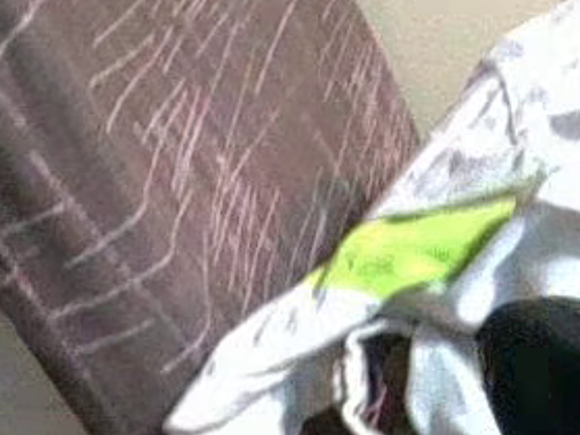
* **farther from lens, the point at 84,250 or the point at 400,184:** the point at 400,184
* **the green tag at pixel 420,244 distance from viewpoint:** 26.2 cm
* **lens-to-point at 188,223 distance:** 29.4 cm
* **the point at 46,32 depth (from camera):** 25.1 cm
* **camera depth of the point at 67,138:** 24.8 cm
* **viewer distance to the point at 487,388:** 10.4 cm
